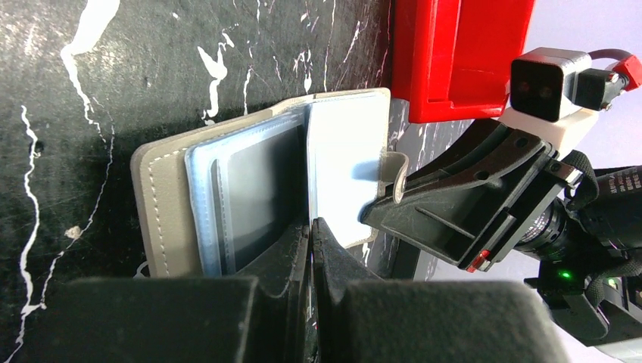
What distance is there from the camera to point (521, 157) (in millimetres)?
203

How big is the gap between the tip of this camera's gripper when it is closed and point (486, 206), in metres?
0.13

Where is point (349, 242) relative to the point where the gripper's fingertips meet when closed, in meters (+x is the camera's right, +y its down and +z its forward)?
(0.024, 0.019, 0.057)

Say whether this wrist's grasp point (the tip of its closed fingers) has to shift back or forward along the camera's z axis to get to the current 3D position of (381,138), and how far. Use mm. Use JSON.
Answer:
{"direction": "forward", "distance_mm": 46}

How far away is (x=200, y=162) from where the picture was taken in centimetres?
9.2

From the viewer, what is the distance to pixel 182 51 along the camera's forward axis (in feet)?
0.32

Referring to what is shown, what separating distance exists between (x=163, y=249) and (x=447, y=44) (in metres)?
0.20

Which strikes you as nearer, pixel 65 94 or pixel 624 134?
pixel 65 94

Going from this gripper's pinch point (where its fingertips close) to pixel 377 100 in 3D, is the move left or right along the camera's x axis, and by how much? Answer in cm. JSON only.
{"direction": "right", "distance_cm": 3.7}

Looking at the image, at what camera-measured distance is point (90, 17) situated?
0.08 metres

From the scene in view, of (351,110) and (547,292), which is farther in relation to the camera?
(547,292)

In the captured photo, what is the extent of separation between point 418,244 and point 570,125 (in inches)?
5.09

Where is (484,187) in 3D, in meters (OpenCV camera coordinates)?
(0.112, 0.002, 0.215)

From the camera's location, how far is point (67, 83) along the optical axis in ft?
0.25

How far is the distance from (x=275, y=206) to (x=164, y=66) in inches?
2.46

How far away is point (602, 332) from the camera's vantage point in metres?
0.27

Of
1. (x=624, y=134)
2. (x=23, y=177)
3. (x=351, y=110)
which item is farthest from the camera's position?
(x=624, y=134)

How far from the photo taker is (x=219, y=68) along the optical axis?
4.35 inches

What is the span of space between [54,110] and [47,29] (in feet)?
0.06

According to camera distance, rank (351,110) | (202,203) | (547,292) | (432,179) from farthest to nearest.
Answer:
(547,292)
(432,179)
(351,110)
(202,203)

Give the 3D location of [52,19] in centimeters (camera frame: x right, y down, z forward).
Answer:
(-5.7, -3.6, 7.0)

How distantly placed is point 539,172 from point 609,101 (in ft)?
0.21

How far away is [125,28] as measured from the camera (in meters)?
0.08

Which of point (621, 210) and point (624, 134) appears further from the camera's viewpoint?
point (624, 134)

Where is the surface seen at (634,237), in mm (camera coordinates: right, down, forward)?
(226, 37, 228)

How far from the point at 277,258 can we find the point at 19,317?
6.3 cm

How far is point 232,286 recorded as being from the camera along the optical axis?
33 millimetres
